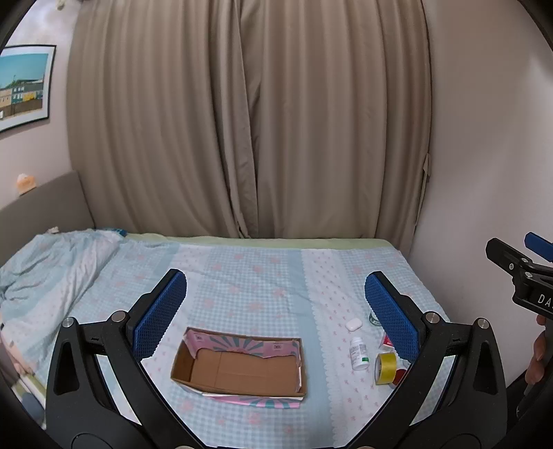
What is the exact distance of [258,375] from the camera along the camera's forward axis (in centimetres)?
42.5

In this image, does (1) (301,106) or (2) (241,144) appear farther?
(2) (241,144)

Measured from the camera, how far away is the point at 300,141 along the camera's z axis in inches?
34.13

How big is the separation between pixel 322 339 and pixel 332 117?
2.713 ft

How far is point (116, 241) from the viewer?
874mm

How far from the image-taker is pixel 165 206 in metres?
1.019

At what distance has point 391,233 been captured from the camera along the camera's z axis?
106.9cm

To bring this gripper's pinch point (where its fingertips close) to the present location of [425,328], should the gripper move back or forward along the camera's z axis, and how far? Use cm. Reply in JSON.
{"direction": "back", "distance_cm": 7.4}

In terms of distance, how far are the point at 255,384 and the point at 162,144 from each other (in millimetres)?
1011

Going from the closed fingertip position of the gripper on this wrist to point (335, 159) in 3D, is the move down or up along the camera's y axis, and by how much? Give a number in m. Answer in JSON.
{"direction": "up", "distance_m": 0.268}

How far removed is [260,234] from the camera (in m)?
1.133

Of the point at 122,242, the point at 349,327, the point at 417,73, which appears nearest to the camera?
the point at 349,327

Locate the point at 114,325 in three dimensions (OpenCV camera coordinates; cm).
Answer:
(-6.1, 4.3, 5.5)

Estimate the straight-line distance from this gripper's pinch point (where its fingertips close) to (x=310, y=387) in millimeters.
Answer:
486

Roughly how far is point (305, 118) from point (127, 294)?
101.0 centimetres

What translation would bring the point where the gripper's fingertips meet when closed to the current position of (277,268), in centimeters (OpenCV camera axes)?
(0.4, 18.9, 70.1)

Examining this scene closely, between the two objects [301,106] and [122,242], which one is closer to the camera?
[301,106]

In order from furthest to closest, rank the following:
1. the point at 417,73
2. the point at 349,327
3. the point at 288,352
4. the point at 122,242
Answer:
the point at 122,242, the point at 417,73, the point at 349,327, the point at 288,352

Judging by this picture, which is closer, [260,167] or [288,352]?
[288,352]

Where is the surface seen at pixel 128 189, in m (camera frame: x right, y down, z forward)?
(-0.829, -0.131, 0.984)

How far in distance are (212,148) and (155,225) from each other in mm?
565

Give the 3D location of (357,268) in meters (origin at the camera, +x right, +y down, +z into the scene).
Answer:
(0.337, 0.232, 0.810)

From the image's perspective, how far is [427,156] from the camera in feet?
2.621

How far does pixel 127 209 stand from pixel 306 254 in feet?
3.341

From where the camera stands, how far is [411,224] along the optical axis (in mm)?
941

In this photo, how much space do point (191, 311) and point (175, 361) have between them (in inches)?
9.83

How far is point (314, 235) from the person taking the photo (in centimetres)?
103.6
